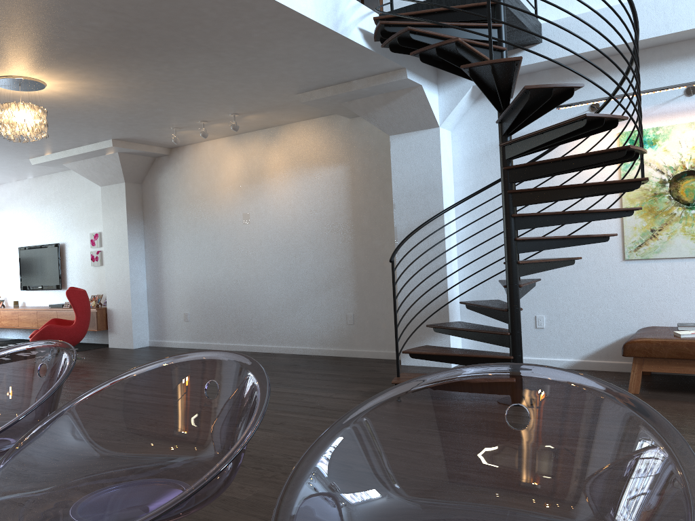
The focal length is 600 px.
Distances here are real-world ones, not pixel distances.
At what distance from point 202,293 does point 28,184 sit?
192 inches

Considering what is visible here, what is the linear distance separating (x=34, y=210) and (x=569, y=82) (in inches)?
373

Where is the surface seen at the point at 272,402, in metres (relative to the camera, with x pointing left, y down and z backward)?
(0.64, 1.22, -5.17)

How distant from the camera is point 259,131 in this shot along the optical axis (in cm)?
808

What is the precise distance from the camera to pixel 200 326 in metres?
8.79

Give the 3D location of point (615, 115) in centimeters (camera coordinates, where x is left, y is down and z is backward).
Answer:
(-174, -94, -390)

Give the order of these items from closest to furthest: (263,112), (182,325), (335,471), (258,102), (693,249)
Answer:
(335,471)
(693,249)
(258,102)
(263,112)
(182,325)

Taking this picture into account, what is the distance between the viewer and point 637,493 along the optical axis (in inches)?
29.7

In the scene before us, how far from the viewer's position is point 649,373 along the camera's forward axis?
18.0ft

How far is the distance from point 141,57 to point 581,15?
3960mm

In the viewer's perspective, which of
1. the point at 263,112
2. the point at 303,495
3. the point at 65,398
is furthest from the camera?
the point at 263,112

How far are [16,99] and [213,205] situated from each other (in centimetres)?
299

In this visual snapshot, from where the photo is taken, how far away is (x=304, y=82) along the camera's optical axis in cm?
603

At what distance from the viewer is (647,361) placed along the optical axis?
190 inches

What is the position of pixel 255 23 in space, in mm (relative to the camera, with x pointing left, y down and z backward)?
(686, -1768, -4487)

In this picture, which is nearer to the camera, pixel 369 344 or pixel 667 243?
pixel 667 243

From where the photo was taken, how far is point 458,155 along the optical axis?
6549mm

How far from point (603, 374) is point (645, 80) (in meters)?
2.75

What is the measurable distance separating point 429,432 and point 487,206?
565 centimetres

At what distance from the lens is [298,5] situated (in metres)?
4.33

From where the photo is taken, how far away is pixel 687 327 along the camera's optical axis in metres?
5.08

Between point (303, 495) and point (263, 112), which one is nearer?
point (303, 495)

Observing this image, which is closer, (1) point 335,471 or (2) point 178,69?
(1) point 335,471
